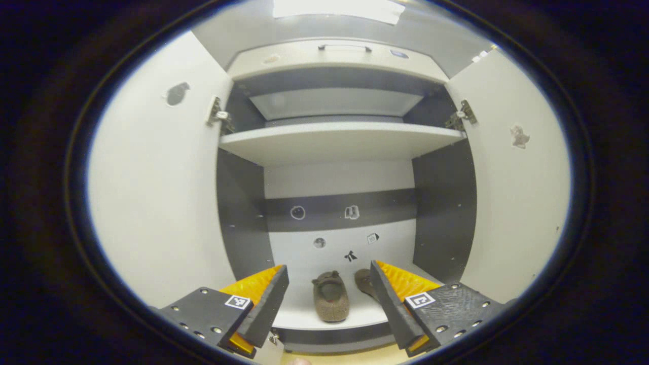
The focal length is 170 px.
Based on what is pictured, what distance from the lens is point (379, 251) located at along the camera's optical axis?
47.8cm

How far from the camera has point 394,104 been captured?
42.0cm

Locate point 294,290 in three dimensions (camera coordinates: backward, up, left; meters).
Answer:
(-0.395, -0.373, 0.093)

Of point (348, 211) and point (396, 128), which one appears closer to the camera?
point (396, 128)

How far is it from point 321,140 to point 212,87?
0.236 metres

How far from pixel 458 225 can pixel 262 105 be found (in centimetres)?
63.5

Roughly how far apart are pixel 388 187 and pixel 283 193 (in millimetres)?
339

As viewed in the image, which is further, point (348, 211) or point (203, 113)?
point (348, 211)

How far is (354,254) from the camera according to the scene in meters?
0.477

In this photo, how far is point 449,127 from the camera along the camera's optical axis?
297 millimetres

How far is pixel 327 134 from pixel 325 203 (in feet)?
0.920

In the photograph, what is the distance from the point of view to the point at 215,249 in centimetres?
18.7

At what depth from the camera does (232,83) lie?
23.3cm

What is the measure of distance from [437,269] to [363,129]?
1.578 feet

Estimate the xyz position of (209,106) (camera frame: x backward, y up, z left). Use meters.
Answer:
(-0.179, 0.141, 0.183)

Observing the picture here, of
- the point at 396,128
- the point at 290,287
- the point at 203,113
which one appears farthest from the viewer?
the point at 290,287

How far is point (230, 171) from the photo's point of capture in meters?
0.291

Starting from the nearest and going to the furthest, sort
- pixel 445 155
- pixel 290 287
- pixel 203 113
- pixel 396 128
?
1. pixel 203 113
2. pixel 396 128
3. pixel 445 155
4. pixel 290 287

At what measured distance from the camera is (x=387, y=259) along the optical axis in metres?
0.475

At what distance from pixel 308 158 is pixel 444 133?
1.111ft

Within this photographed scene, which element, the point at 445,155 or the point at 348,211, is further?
the point at 348,211

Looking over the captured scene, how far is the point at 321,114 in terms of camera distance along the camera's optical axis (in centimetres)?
49.0

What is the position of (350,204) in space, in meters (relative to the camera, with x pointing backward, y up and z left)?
(-0.493, -0.069, -0.079)
